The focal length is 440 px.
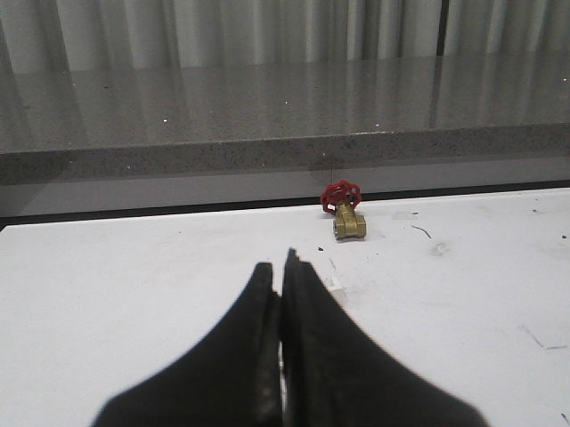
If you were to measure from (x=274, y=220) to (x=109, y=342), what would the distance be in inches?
9.72

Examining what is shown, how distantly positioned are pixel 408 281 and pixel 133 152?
357mm

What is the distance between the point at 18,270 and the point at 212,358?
1.574 feet

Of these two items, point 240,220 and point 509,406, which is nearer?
point 509,406

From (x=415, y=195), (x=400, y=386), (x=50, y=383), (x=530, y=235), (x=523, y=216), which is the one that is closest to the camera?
(x=400, y=386)

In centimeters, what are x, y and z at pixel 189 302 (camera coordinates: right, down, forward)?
(-9.0, 10.2, 40.9)

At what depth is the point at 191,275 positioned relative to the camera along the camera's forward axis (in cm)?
44.9

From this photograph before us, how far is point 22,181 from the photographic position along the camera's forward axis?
549 millimetres

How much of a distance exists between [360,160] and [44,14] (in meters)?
0.941

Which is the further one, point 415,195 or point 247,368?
point 415,195

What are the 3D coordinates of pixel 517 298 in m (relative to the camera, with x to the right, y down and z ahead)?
(0.210, 0.095, 0.399)

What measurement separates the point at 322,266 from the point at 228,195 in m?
0.186

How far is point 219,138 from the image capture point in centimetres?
55.8

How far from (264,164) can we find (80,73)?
29.04 inches

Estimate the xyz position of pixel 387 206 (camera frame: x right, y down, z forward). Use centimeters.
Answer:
(13.6, 1.7, 58.2)

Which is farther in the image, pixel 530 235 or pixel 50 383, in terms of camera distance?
pixel 530 235

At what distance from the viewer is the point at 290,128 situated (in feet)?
1.937

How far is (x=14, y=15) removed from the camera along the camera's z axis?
3.438 ft

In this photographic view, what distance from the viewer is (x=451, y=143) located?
1.866 ft

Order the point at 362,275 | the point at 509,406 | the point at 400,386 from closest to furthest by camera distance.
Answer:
the point at 400,386, the point at 509,406, the point at 362,275

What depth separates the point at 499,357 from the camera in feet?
1.107

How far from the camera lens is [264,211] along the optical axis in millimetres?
576

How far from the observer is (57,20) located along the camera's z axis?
1.085 meters
